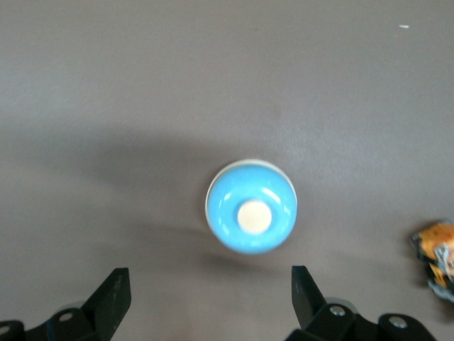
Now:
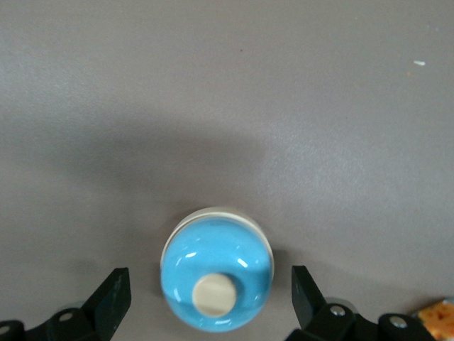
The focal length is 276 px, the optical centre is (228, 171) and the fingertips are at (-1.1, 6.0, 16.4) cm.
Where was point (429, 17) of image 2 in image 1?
out of view
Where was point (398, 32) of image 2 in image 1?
[384, 2]
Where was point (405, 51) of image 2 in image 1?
[391, 17]
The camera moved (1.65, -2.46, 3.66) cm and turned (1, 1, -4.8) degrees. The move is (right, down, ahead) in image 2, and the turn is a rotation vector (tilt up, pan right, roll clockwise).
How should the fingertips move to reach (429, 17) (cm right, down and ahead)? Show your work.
Same point in image 1: out of view, so can't triangulate
Estimated depth ≈ 15.6 cm
Right of the camera ≈ 11.5 cm
Down from the camera ≈ -8.8 cm
Offset = (right, down, depth) − fingertips = (11.5, -8.8, 15.6) − (-1.1, 6.0, 16.4) = (12.6, -14.8, -0.8) cm
Between the fingers? no
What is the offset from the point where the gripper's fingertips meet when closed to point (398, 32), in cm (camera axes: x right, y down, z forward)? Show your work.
Same point in image 1: (384, 2)
Lens distortion: small
Without the rotation = (384, 2) rotated by (-1, -1, 4.8) degrees = (389, 23)
Parallax in x = 389 − 398 = -9 px, too small to triangulate
Estimated depth ≈ 15.6 cm
Right of the camera ≈ 9.7 cm
Down from the camera ≈ -8.0 cm
Offset = (right, down, depth) − fingertips = (9.7, -8.0, 15.6) − (-1.1, 6.0, 16.4) = (10.8, -14.0, -0.8) cm
Between the fingers? no
